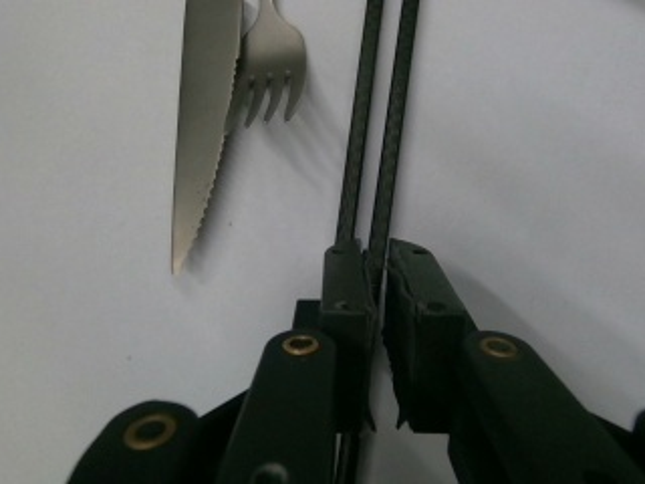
Query: Range to the surface at (400, 261)? Answer in cm.
Result: Approximately 8.8 cm.
Query: From this vantage point, how far off is the surface at (492, 359)? Answer in cm.
Result: Close to 6.5 cm.
Query: How much more remote from the camera is the surface at (212, 404) than the surface at (289, 374)? Answer in cm.
Result: By about 4.8 cm.
Query: I want the one farther from the camera, the surface at (432, 67) or the surface at (430, 283).
Result: The surface at (432, 67) sits farther back.
Query: Find the distance between the surface at (188, 295) and the camera. Answer in cm.
Result: 12.3 cm from the camera.
Query: Say how far the surface at (432, 67) is from the surface at (492, 359). Answer in cm.
Result: approx 10.0 cm
Query: How far does the surface at (289, 374) sit from the surface at (188, 295)? Answer in cm.
Result: Roughly 6.9 cm in a straight line.
Query: Estimate how far the surface at (430, 283) lies from the surface at (212, 404) in the physical scene. Answer in cm.
Result: Approximately 6.5 cm.
